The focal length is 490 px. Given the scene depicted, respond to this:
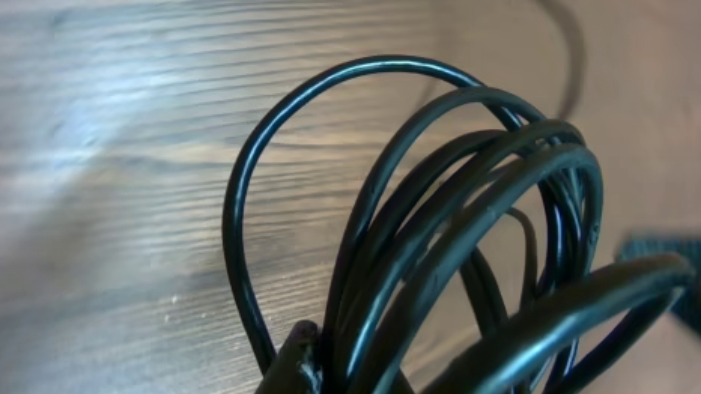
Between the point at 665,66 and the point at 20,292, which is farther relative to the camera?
the point at 665,66

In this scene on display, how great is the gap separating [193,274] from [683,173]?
2.006 feet

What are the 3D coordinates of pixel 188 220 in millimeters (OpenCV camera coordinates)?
(-89, 13, 268)

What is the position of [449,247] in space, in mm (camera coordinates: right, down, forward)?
(17, 9, 84)

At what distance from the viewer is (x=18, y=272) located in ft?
0.74

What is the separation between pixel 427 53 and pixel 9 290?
29.6cm

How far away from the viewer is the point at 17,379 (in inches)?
8.97

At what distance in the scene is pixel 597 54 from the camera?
49.2 cm

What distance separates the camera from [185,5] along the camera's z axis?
260mm

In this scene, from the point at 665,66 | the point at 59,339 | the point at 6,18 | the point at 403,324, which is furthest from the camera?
the point at 665,66

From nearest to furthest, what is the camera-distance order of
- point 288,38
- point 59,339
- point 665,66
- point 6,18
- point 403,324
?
point 403,324, point 6,18, point 59,339, point 288,38, point 665,66

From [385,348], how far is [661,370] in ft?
2.17

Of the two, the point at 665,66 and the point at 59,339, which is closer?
the point at 59,339

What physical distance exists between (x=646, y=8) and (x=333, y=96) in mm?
440

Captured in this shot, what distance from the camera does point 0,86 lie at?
0.710 feet

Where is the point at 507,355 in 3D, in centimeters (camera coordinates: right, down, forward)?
(2.1, 2.1, 6.6)

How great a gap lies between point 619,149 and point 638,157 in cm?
4.2

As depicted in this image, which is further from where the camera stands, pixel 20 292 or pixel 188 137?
pixel 188 137

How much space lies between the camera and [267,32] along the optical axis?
0.946 feet

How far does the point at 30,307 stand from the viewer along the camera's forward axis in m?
0.23

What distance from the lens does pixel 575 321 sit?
0.07m

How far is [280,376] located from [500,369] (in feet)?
0.10

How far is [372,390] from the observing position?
0.228 ft
